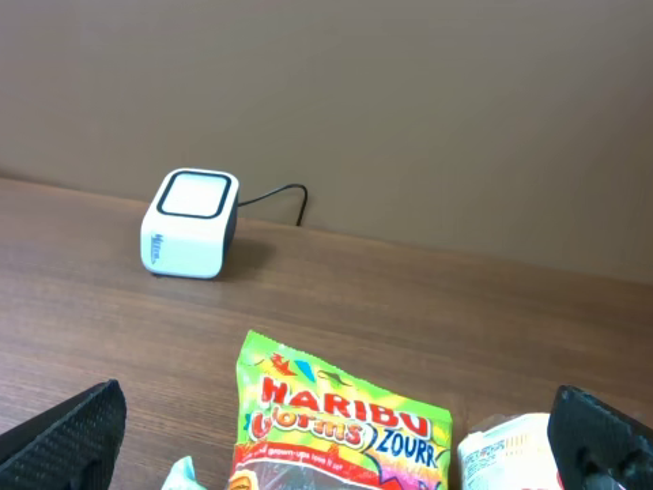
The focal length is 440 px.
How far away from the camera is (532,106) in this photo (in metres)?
0.529

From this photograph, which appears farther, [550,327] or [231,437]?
[550,327]

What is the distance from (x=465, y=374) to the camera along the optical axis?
0.392 m

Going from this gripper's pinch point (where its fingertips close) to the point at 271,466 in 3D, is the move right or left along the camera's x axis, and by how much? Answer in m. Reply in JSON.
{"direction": "left", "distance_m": 0.030}

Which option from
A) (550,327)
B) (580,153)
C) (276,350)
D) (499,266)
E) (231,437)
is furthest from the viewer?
(499,266)

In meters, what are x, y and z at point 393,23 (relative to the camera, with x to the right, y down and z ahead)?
(0.080, -0.262, 0.517)

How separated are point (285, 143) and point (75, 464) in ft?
1.824

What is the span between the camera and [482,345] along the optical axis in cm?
43.4

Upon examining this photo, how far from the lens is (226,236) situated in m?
0.492

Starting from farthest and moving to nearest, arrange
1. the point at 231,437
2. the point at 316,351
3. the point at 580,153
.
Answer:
the point at 580,153, the point at 316,351, the point at 231,437

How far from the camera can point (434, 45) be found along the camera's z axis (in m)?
0.520

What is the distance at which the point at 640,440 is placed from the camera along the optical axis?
0.068 meters

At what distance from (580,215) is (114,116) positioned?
0.658 m

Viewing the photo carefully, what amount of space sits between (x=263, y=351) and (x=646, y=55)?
533 millimetres

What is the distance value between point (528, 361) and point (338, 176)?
1.102ft

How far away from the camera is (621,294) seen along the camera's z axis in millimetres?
561

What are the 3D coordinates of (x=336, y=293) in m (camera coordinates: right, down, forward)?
(0.012, 0.054, 0.495)

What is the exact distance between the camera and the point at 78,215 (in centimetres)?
60.5

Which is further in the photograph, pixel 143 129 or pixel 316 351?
pixel 143 129

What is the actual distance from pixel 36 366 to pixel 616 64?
2.152 feet

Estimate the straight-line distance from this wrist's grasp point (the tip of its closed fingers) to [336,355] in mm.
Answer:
310

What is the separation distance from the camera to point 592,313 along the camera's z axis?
51.1cm

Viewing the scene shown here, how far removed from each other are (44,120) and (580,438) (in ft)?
2.535

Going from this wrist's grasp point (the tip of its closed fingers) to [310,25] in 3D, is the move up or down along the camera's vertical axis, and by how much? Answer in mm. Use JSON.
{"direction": "up", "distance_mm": 302}

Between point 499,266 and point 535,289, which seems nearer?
point 535,289

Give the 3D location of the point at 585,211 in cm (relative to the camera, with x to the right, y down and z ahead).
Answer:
(34.4, -4.4, 57.3)

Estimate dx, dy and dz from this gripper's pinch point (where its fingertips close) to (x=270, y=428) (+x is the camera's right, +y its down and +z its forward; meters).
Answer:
(-0.032, 0.064, 0.144)
